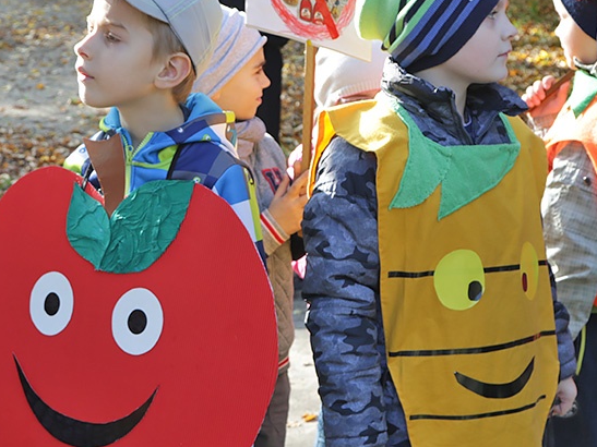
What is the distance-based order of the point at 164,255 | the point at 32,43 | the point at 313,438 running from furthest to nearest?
the point at 32,43 → the point at 313,438 → the point at 164,255

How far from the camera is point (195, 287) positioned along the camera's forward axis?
95.6 inches

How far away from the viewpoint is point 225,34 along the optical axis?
134 inches

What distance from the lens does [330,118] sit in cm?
260

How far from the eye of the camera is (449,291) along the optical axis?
8.51 ft

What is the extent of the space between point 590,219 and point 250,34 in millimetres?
1142

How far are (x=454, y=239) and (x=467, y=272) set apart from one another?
0.08 metres

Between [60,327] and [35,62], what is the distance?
1114 cm

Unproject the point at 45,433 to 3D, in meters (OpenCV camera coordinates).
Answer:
(-0.56, 0.47, 2.53)

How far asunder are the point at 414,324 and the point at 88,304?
72cm

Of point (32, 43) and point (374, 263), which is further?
point (32, 43)

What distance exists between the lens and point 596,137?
10.8 feet

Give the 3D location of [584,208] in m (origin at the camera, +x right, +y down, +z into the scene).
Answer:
(0.81, -0.04, 3.29)

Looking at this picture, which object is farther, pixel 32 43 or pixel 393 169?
pixel 32 43

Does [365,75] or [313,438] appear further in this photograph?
[313,438]

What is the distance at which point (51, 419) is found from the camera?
8.31 feet

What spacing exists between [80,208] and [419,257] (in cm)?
77

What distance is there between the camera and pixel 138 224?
8.16 ft

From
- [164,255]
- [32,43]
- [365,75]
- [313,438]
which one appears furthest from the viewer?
[32,43]

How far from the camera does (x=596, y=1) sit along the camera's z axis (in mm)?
3462

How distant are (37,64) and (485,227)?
11120mm

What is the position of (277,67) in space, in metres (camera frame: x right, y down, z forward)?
(-0.11, -0.82, 5.99)

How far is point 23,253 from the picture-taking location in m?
2.63
